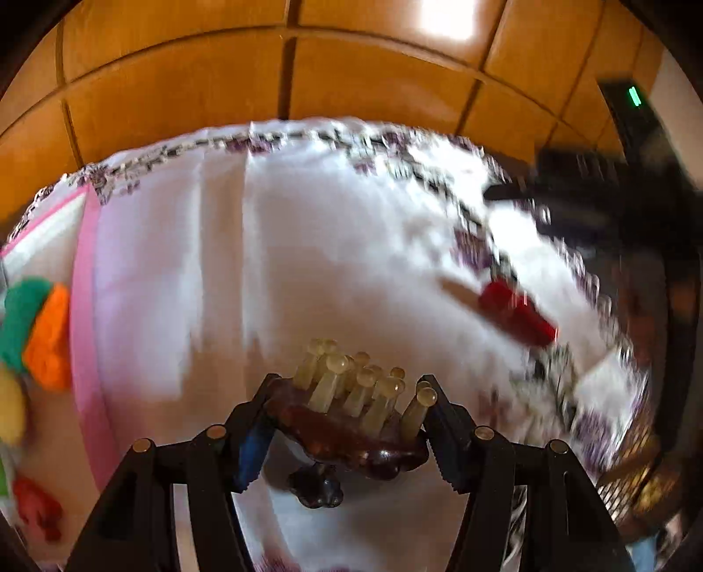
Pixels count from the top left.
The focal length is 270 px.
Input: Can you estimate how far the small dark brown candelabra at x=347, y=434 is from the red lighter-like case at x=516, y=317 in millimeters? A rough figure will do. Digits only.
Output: 155
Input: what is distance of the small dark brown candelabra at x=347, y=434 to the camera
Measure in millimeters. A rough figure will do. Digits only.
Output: 77
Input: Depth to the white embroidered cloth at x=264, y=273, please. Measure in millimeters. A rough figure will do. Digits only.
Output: 168
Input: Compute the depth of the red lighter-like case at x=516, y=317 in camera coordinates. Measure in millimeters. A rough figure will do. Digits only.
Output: 168
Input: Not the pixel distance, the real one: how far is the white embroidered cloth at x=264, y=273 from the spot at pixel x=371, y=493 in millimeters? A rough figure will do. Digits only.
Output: 142
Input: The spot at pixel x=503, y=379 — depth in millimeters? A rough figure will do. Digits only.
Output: 156
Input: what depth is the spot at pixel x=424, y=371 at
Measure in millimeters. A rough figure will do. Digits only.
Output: 152
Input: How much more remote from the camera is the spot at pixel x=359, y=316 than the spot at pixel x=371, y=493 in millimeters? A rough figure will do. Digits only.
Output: 59
